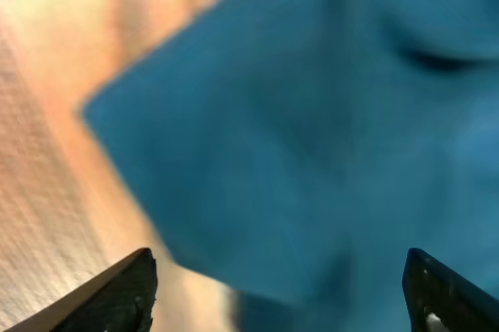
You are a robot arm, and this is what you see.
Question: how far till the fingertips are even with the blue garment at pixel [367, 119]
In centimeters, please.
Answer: Approx. 5.7cm.

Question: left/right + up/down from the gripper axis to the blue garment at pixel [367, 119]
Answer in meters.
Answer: Right: 0.035m, then up: 0.022m.

